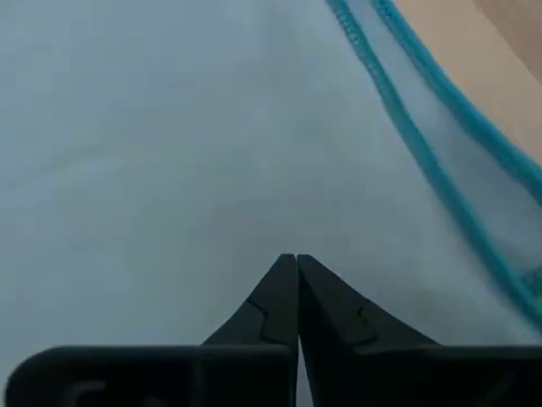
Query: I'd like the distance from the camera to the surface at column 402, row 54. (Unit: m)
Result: around 0.125 metres
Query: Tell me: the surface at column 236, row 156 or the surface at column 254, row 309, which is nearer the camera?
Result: the surface at column 254, row 309
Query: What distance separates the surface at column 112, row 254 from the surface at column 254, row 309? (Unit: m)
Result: around 0.075 metres
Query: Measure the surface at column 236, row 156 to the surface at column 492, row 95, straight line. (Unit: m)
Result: around 0.087 metres
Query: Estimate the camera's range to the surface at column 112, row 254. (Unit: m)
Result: around 0.124 metres
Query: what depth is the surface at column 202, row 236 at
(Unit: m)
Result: around 0.122 metres
